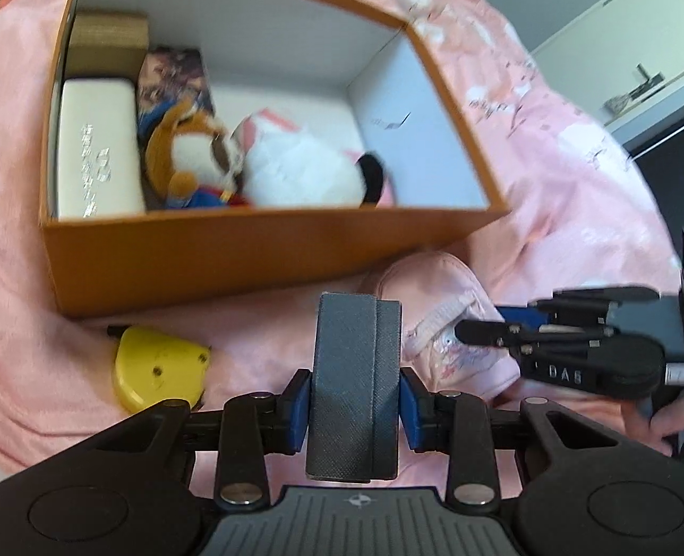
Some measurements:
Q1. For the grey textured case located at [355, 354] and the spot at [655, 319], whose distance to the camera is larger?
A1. The spot at [655, 319]

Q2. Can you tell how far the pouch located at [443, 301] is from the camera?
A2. Approximately 279 millimeters

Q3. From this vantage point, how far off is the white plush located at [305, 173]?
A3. Approximately 237 millimeters

